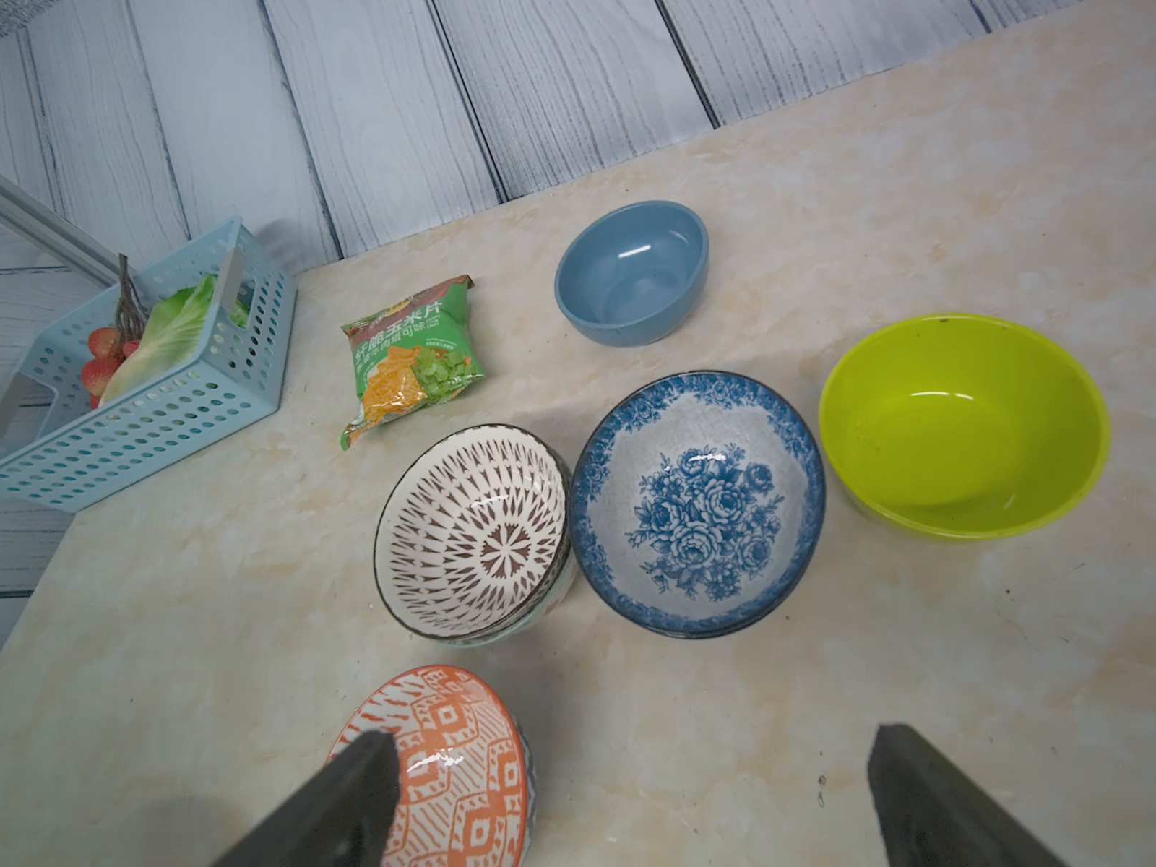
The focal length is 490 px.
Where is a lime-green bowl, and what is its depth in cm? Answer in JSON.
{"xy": [962, 410], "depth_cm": 25.8}
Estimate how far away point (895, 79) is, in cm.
40.1
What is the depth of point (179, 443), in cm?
46.6
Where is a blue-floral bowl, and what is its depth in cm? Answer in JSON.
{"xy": [698, 492], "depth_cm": 26.1}
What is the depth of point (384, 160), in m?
0.49
